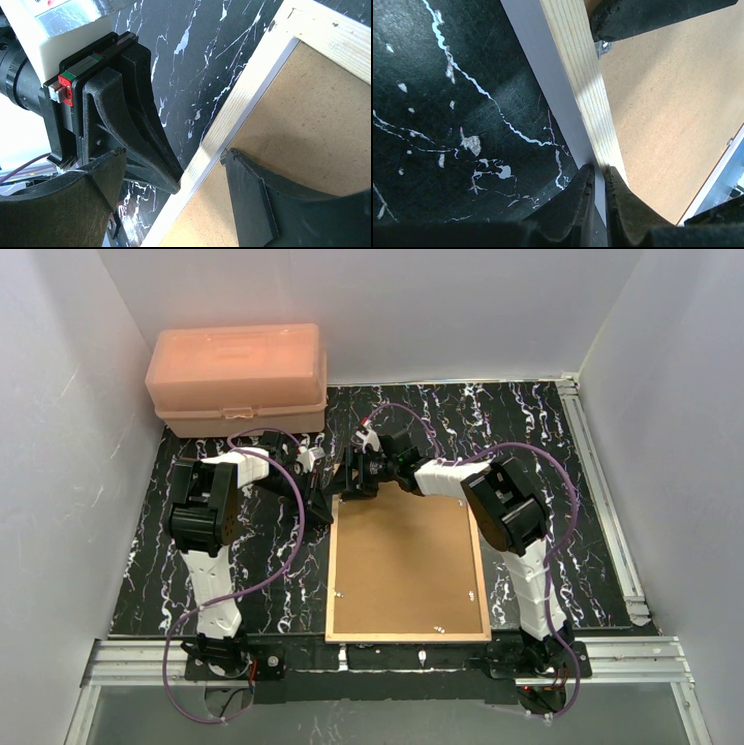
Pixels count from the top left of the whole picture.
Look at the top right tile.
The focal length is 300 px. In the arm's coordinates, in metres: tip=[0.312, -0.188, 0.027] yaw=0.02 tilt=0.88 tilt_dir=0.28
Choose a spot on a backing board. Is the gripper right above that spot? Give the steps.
Backing board: pixel (682, 103)
Going straight down, the gripper lands at: (579, 157)
Offset right in the picture: about 0.099 m
Offset up in the picture: about -0.012 m (as if seen from straight overhead; perspective puts the point's pixel above the landing spot)
Picture right, in the arm's axes = (cos(yaw), sin(yaw)) = (cos(0.02), sin(0.02)) = (1.000, 0.020)
Picture up, in the arm's axes = (-sin(yaw), cos(yaw)) = (-0.020, 1.000)
Move = offset right * picture right + offset up * picture up = 0.099 * (1.000, 0.020) + (-0.012) * (-0.020, 1.000) = (0.099, -0.010) m
Target = tip + move = (0.312, -0.188) + (0.099, -0.010) = (0.411, -0.198) m
Length of the move = sqrt(0.099^2 + (-0.010)^2) = 0.100 m
Lined up (within 0.02 m)? 0.100 >= 0.02, so no
